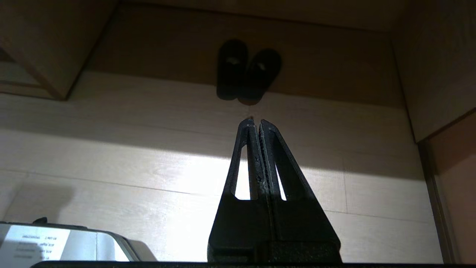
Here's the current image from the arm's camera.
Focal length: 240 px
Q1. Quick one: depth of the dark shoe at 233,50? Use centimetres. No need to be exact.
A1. 88 centimetres

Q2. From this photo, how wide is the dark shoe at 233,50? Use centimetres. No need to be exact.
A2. 10 centimetres

